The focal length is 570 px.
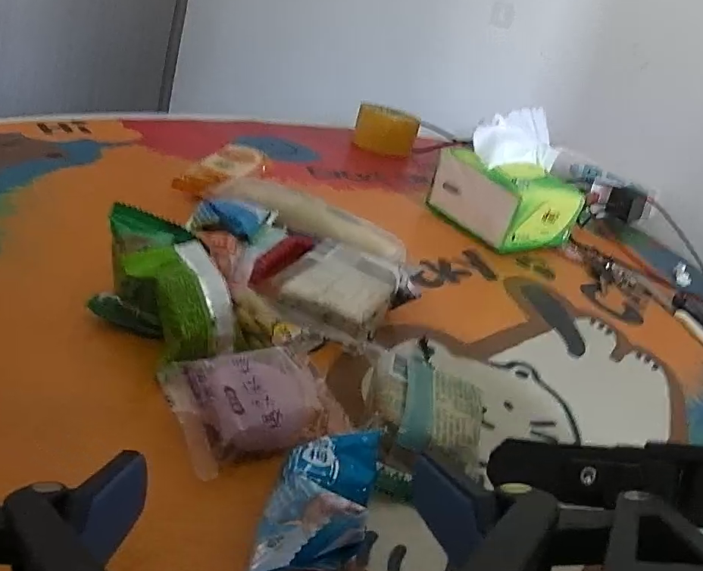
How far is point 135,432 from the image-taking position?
0.631 ft

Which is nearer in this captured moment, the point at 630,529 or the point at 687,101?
the point at 630,529

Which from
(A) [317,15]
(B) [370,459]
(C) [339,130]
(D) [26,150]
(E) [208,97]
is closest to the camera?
(B) [370,459]

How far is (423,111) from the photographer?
1.147 meters

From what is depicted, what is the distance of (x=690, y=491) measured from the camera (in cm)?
11.5

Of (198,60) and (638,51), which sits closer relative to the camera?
(638,51)

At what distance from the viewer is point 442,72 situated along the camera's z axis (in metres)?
1.093

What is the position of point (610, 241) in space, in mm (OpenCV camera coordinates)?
(323, -59, 650)

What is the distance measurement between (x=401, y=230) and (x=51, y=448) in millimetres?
337

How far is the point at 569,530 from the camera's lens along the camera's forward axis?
0.292ft

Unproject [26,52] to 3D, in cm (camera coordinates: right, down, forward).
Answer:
(-105.6, -81.2, 155.2)

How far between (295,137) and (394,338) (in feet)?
1.311

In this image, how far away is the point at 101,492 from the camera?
4.08 inches

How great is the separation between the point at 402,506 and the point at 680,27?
88.5cm

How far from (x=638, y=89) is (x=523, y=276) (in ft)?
1.903

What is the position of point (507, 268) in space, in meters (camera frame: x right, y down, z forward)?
(0.129, -0.015, 0.452)

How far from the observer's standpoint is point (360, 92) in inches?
50.04

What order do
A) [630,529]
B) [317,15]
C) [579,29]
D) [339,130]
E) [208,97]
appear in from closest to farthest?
[630,529], [339,130], [579,29], [317,15], [208,97]

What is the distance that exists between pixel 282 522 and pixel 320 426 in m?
0.052

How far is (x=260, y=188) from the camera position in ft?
1.151

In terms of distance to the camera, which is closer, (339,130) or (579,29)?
(339,130)

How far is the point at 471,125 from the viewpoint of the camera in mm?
1063

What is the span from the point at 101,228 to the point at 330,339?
6.48 inches
